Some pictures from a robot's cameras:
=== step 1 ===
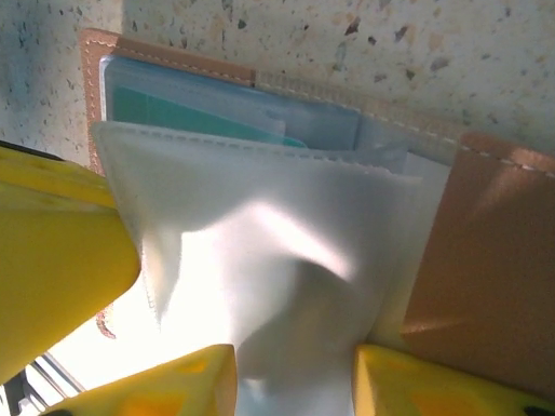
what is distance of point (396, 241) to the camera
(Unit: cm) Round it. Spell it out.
eight centimetres
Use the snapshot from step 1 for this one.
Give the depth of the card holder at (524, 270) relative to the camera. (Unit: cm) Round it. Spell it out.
six centimetres
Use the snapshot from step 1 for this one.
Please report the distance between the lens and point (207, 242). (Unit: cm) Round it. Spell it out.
nine centimetres
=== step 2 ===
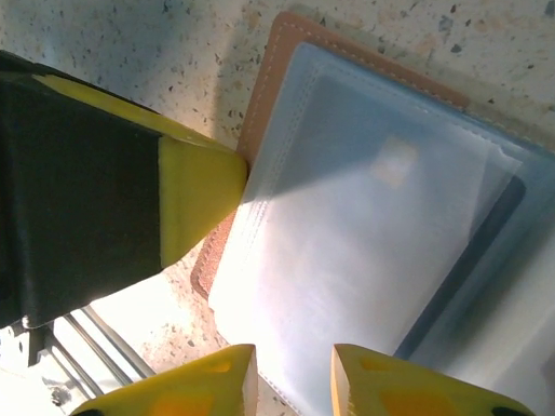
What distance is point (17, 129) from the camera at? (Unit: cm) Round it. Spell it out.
nine centimetres
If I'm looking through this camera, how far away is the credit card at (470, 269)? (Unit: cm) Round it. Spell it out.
nine centimetres
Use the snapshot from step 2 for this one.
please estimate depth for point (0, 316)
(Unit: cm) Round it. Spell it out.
eleven centimetres
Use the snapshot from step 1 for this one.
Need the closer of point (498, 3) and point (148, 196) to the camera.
point (498, 3)
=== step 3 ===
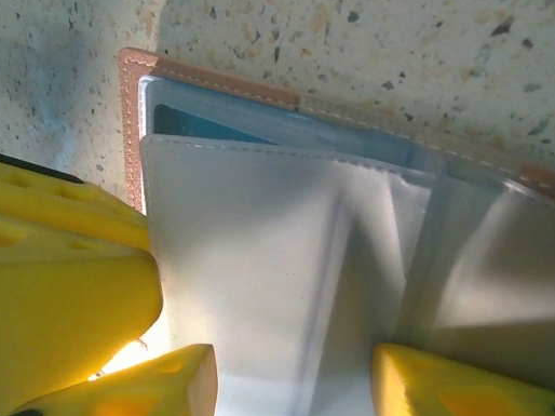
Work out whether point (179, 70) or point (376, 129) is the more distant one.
point (179, 70)
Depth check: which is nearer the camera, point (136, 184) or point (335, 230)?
point (335, 230)
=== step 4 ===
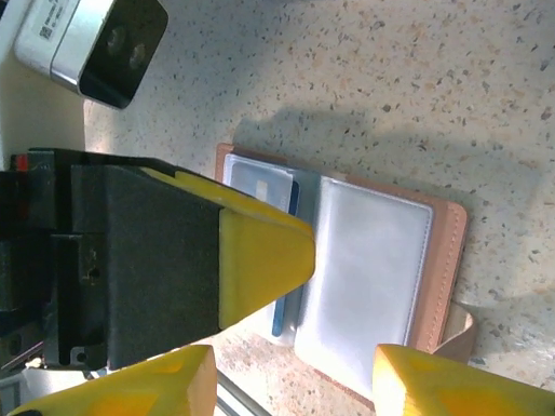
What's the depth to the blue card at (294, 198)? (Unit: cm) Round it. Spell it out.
twenty-one centimetres
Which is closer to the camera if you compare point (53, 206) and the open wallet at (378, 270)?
point (53, 206)
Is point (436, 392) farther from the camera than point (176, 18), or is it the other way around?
point (176, 18)
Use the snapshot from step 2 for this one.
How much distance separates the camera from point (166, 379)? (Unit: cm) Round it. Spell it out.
seven centimetres
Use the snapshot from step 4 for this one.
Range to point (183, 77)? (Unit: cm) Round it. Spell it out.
thirty centimetres
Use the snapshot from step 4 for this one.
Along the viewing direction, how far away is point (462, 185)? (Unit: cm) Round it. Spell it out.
sixteen centimetres
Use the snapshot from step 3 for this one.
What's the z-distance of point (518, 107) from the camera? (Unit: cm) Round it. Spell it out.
seven centimetres
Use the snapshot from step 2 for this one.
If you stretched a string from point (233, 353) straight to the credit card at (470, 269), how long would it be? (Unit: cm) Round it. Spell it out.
five centimetres
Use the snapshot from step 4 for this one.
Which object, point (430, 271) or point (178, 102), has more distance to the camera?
point (178, 102)
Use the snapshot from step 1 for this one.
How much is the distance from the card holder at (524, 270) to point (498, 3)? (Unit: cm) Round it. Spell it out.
four centimetres
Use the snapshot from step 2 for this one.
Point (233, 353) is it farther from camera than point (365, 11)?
nope
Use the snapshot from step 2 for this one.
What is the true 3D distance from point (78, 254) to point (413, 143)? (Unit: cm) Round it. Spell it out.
eight centimetres
